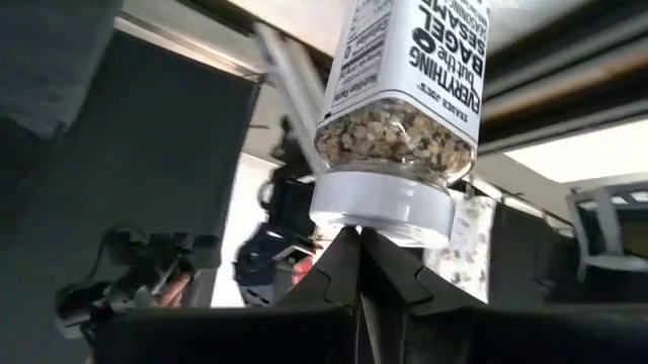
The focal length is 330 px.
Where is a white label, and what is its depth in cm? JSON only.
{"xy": [410, 57], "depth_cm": 9.8}
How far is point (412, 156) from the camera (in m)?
0.099
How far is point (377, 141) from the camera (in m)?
0.099
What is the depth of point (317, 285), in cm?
6.6
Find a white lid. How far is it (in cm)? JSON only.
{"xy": [390, 203], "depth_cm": 9.4}
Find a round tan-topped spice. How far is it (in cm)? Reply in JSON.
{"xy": [386, 135], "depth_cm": 9.7}
